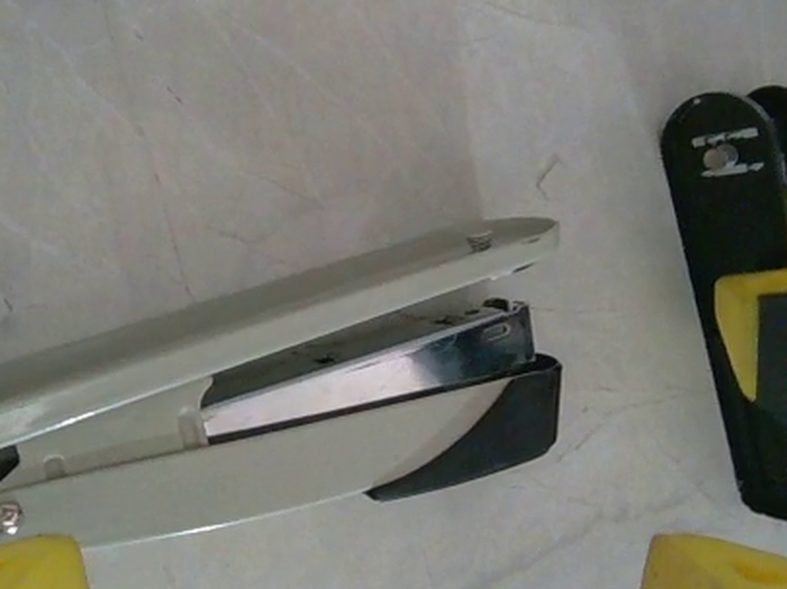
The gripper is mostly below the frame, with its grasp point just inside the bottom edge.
How far must the fingertips go to be at the black stapler at column 768, row 304? No need to be exact. Tell me briefly.
Answer:
0.17m.
